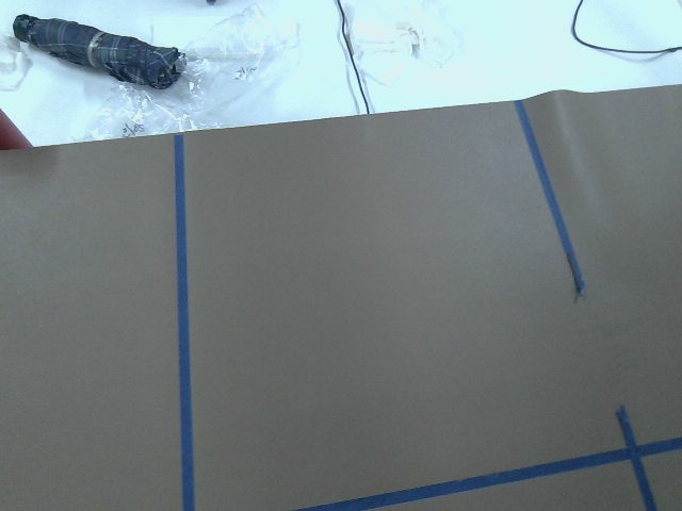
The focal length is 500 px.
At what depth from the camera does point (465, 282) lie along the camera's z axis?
0.519 m

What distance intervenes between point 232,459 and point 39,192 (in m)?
0.334

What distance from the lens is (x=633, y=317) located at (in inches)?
20.63

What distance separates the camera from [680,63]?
83.0 centimetres

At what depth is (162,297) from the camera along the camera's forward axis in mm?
479

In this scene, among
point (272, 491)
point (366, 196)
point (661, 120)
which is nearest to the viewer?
point (272, 491)

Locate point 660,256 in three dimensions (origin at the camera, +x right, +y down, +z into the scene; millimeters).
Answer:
(359, -3, 556)

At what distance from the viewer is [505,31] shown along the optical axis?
815 millimetres

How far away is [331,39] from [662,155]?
480mm

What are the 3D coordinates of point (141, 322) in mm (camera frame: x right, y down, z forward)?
(-189, 60, 468)

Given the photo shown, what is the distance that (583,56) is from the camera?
81.2cm

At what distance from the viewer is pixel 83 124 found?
66.1 cm

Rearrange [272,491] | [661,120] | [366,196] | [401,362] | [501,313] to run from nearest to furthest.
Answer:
[272,491]
[401,362]
[501,313]
[366,196]
[661,120]

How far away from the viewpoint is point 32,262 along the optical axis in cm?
47.9

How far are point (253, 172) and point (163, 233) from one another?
4.52 inches

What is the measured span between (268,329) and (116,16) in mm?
570

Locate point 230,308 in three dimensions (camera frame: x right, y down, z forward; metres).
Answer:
(-0.108, 0.048, 0.482)

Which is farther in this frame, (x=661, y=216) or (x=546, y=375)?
(x=661, y=216)

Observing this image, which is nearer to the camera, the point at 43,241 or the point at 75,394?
the point at 75,394

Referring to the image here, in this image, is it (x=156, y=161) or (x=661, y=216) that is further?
(x=661, y=216)

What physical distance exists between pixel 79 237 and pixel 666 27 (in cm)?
98.4

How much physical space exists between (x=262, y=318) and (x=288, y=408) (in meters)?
0.088

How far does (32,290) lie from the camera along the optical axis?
468 mm
